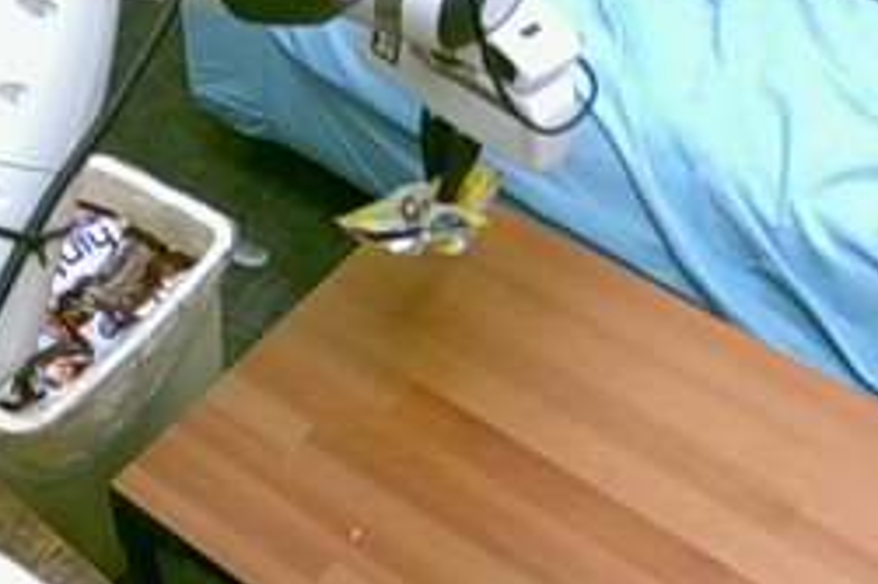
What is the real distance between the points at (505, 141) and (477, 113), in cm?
3.2
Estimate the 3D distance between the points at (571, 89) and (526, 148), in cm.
5.6
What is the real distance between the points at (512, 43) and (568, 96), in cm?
6.3
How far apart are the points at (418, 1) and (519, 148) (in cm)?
19.7
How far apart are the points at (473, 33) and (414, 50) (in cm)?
19.1
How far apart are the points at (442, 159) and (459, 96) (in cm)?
8.4
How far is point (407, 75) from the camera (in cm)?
110.9
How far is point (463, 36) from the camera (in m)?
0.903
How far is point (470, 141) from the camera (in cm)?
109.9
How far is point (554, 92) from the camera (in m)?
1.013
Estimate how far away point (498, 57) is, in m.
0.995
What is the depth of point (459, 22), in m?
0.892
